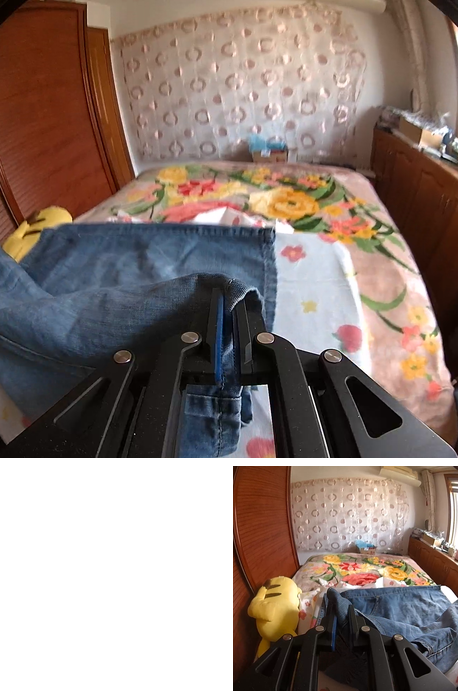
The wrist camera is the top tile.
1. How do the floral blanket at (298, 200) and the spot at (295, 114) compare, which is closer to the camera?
floral blanket at (298, 200)
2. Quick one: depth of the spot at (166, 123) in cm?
186
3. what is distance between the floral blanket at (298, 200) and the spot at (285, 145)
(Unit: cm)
109
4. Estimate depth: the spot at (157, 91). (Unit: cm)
168
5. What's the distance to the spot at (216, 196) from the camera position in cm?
90
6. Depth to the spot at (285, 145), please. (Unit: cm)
171
